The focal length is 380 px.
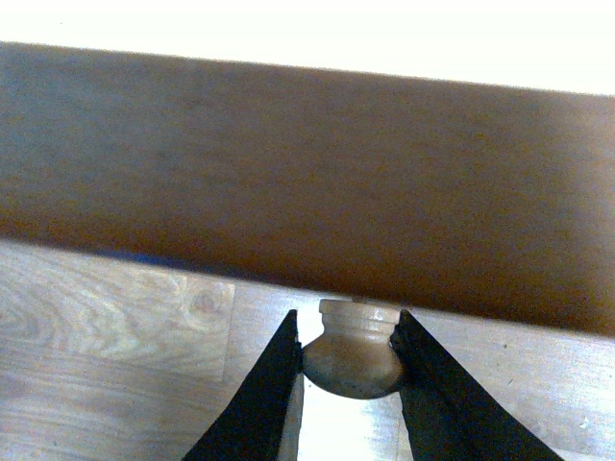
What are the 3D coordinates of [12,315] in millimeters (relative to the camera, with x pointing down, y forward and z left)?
(94, 444, 347)

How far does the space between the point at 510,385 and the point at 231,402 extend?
394 millimetres

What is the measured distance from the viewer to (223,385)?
1.331 ft

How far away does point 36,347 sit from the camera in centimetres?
43.5

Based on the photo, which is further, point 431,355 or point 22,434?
point 22,434

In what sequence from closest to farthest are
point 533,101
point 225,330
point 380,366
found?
point 380,366
point 533,101
point 225,330

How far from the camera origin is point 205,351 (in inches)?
16.27

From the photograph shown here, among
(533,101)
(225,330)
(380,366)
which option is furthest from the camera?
(225,330)

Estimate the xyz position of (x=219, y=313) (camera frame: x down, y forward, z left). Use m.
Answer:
(0.085, 0.417, 0.096)

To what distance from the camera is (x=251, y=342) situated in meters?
0.409

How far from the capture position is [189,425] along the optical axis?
1.325 ft

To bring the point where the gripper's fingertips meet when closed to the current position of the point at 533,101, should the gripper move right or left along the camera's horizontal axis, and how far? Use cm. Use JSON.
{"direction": "right", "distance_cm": 5.2}

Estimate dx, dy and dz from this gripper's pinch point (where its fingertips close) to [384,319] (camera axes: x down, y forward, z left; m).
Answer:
(-0.004, -0.016, -0.009)

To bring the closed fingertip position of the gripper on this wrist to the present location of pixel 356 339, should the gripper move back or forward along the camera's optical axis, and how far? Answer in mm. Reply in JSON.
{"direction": "back", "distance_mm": 19}

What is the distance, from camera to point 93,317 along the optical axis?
432 mm

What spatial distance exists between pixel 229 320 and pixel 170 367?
83 millimetres

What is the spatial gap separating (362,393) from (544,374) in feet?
1.261

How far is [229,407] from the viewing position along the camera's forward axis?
0.217 feet

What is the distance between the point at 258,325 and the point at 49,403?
254 mm

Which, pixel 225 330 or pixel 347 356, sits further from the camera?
pixel 225 330

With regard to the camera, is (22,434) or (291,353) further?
(22,434)

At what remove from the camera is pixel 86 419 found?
0.418 meters

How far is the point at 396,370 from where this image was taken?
3.19 inches

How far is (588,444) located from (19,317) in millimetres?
618

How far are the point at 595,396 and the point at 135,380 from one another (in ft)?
1.546

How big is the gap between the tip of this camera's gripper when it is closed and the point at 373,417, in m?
0.324

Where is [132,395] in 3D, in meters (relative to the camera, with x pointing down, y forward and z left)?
(0.175, 0.415, 0.192)
